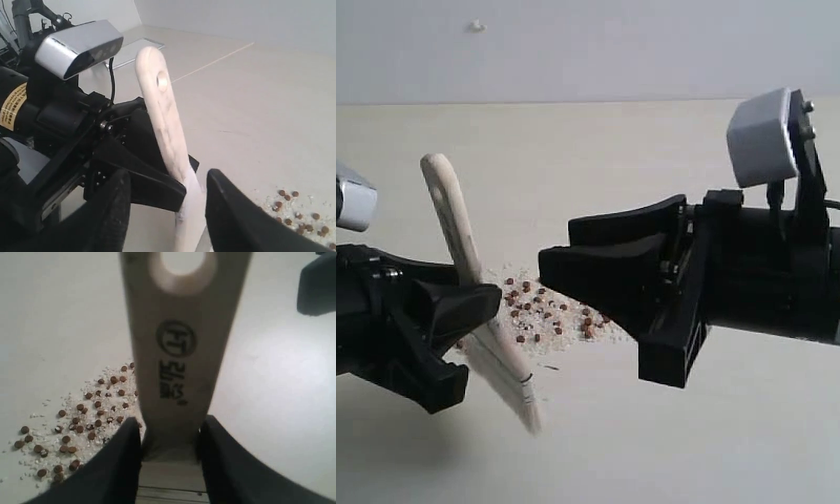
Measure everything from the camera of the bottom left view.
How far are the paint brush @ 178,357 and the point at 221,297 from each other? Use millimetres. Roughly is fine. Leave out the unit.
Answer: 21
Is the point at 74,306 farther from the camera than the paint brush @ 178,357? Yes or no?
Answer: Yes.
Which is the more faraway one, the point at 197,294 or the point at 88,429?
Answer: point at 88,429
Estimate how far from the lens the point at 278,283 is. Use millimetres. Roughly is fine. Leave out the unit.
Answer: 543
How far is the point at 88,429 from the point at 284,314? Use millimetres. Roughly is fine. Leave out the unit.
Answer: 389
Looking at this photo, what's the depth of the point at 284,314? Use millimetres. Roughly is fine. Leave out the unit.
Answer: 472
